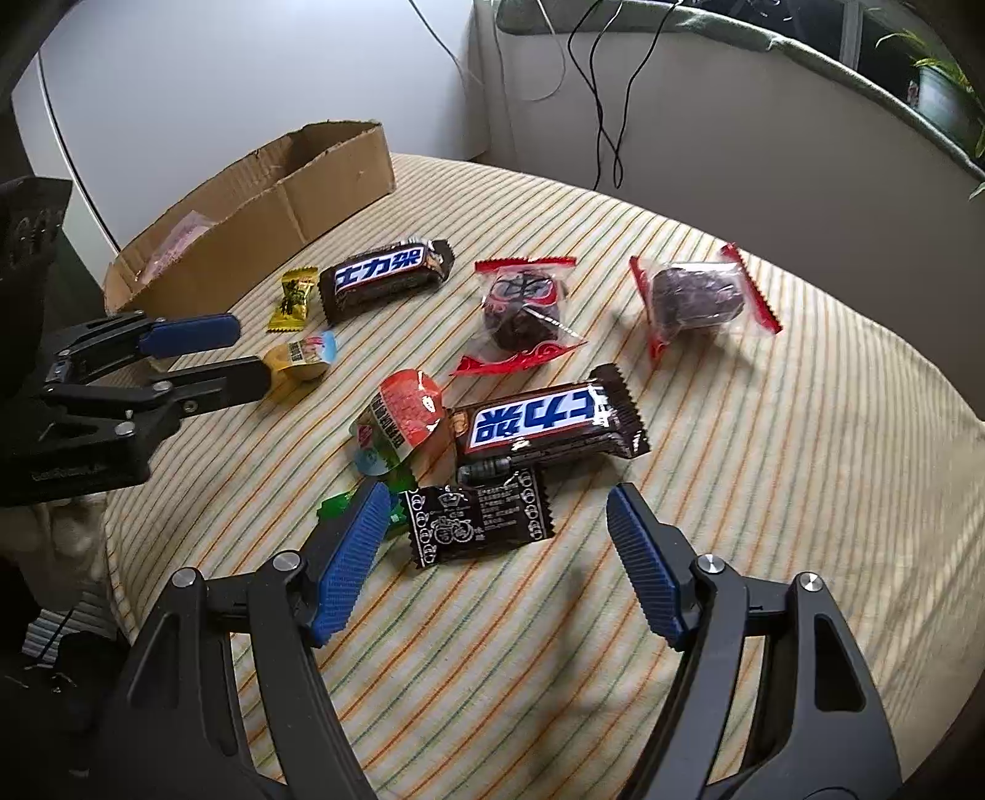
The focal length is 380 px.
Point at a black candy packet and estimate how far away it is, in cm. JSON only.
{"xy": [500, 515], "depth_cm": 12.6}
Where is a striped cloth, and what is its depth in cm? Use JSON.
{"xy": [816, 445], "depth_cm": 13.3}
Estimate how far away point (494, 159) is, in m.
0.641
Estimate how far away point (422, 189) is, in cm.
28.9
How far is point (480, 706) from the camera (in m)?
0.094
